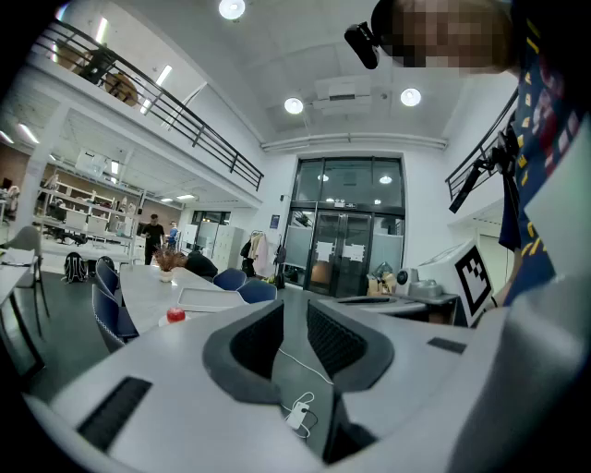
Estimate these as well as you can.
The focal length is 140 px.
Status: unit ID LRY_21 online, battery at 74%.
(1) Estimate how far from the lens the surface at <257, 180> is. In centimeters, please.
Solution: 470
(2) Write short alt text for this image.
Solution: Fisheye view from a gripper over white tables in a bright room with an upper balcony and glass doors.
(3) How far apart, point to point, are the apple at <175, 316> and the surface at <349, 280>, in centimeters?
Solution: 385
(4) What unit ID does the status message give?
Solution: LRY_21
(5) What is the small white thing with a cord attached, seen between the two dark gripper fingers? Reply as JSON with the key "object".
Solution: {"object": "power strip"}
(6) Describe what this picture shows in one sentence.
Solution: A wide-angle view past two dark gripper fingers shows a bright, high-ceilinged workspace with white tables, blue chairs, a small red object on a table, glass doors at the back and a few people around.
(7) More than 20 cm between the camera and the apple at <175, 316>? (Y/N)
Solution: Y.
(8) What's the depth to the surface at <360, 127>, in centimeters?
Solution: 364
